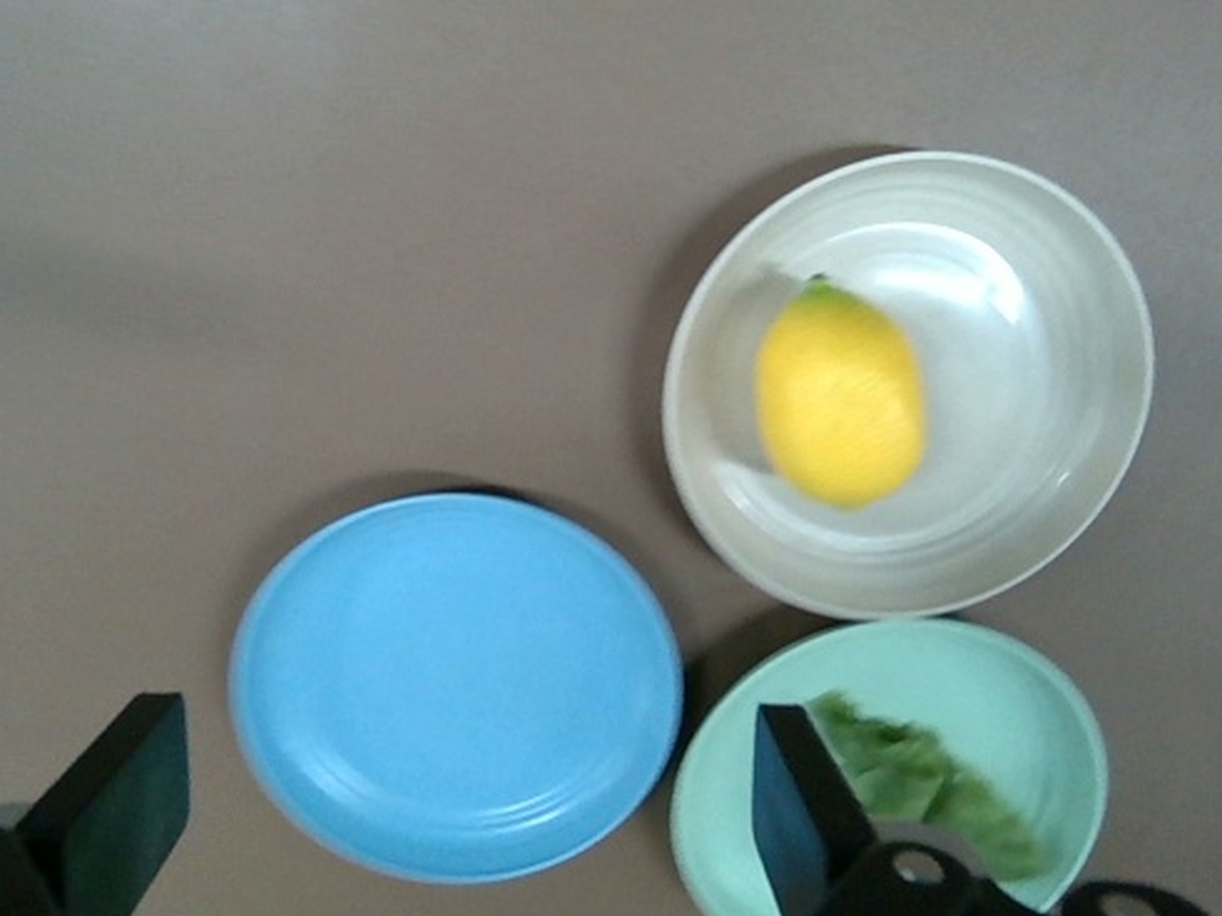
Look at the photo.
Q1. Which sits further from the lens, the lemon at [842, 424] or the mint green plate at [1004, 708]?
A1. I'd go with the mint green plate.

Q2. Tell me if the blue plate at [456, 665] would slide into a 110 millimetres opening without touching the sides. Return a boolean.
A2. false

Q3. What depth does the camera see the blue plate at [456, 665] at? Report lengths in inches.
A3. Depth: 17.5 inches.

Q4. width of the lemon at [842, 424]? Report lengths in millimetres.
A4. Close to 59 millimetres.

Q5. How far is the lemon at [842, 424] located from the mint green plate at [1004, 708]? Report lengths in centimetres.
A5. Roughly 19.0 centimetres.

